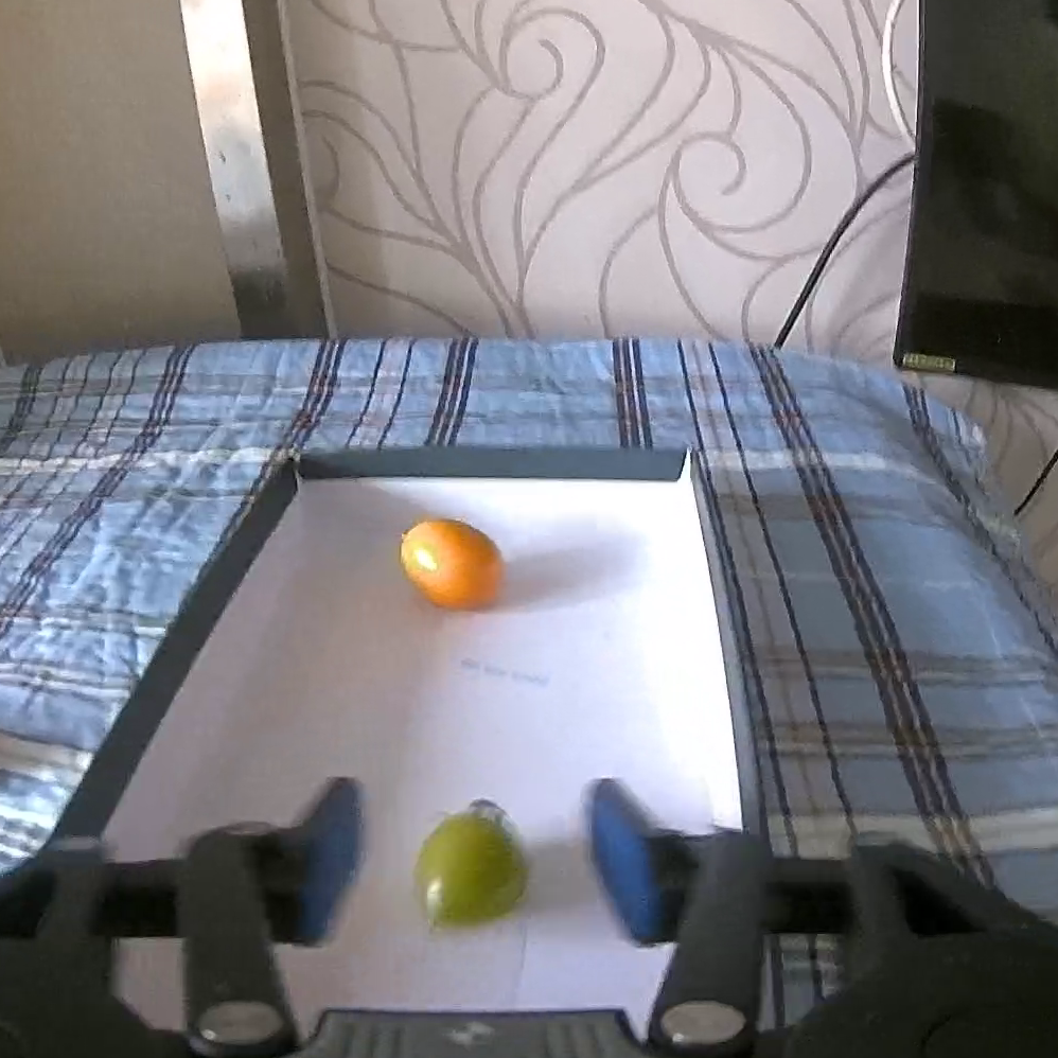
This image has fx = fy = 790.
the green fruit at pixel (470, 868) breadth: 27 mm
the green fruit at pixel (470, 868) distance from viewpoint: 183 mm
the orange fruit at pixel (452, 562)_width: 36 mm
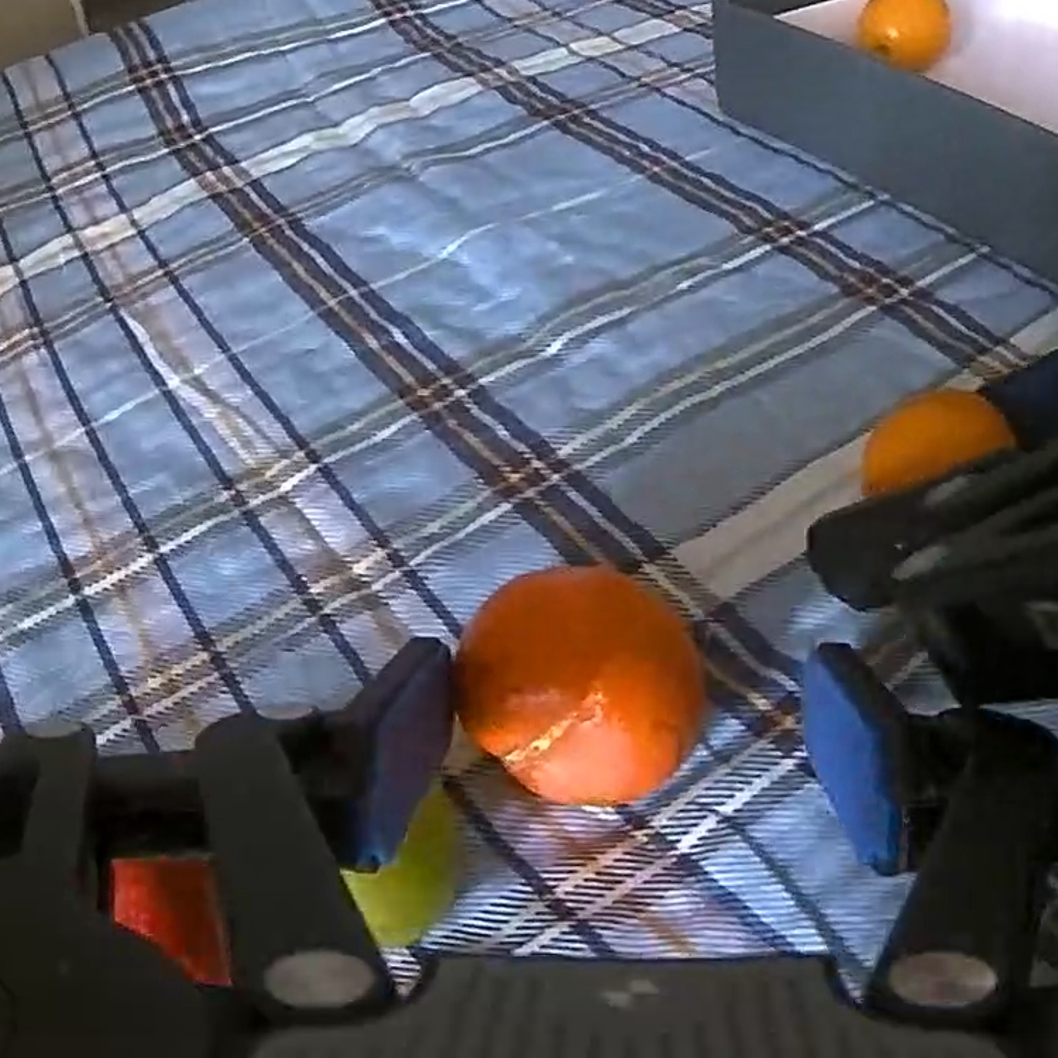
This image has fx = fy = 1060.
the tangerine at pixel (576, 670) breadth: 38 mm
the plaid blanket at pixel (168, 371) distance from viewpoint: 250 mm
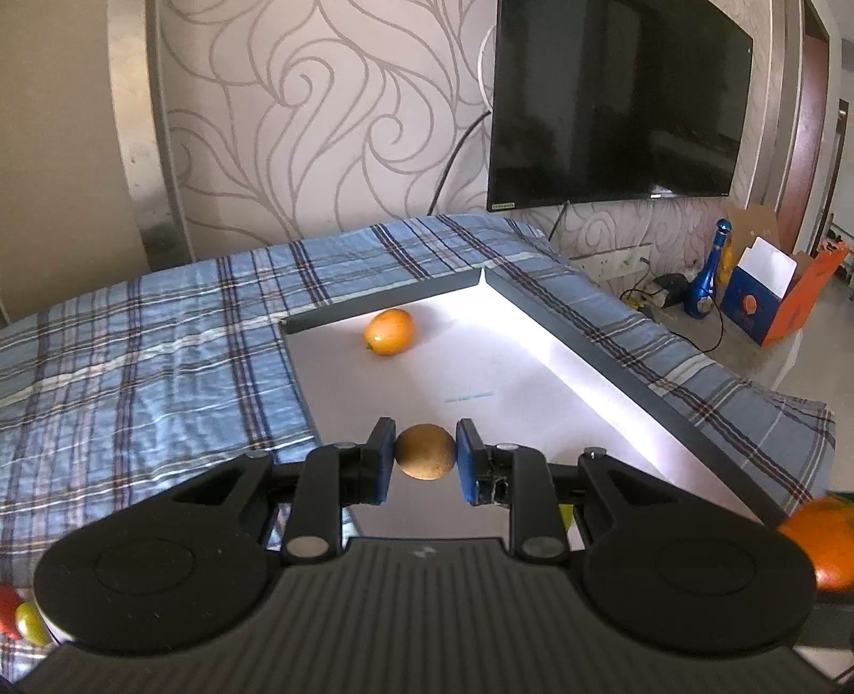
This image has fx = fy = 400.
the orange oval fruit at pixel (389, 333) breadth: 36 mm
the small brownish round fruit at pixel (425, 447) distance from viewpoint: 132 mm
